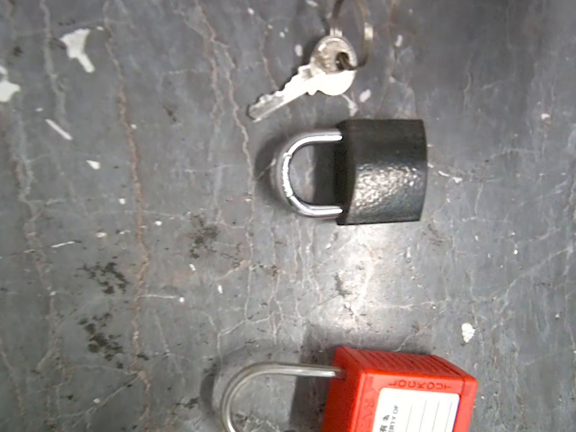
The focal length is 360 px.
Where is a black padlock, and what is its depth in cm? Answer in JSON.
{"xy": [383, 170], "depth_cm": 11.4}
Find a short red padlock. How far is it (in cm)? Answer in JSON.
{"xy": [401, 398], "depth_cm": 12.0}
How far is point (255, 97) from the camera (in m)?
0.12
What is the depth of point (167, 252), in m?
0.12
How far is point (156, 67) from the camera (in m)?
0.11
